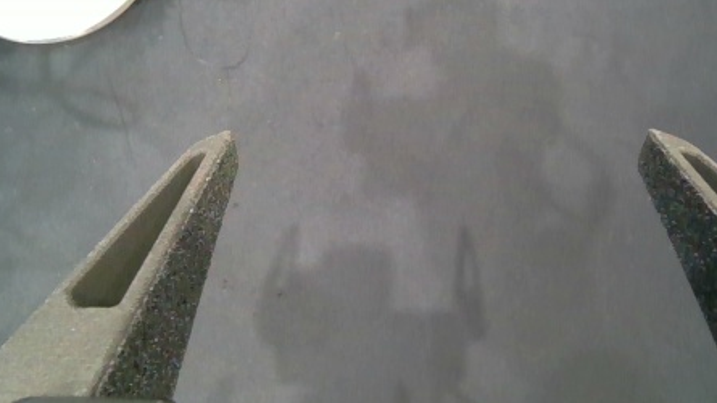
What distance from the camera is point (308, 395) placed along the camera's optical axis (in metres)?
0.311

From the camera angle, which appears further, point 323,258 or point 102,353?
point 323,258

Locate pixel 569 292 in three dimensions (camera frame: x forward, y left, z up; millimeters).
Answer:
(317, -130, -56)

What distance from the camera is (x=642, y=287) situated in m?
0.318

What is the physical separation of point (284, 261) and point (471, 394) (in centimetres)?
13.6

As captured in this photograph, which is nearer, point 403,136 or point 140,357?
point 140,357

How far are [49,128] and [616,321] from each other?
1.184 feet

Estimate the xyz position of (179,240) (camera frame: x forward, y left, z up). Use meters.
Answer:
(0.093, 0.031, -0.007)

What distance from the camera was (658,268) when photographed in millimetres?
319

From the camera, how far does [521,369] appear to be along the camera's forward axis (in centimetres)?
31.4

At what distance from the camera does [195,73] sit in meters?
0.320

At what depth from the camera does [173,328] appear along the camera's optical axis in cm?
9.3

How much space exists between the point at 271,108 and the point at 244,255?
3.52 inches

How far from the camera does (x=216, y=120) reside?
0.319 meters

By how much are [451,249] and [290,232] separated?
9.7 centimetres

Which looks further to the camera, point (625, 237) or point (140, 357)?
point (625, 237)

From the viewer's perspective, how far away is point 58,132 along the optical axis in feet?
1.039

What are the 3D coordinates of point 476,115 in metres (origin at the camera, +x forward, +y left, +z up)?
(0.322, -0.074, 0.054)

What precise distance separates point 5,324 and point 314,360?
17.5cm

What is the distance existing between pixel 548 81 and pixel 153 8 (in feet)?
0.823

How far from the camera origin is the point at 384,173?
0.319 m
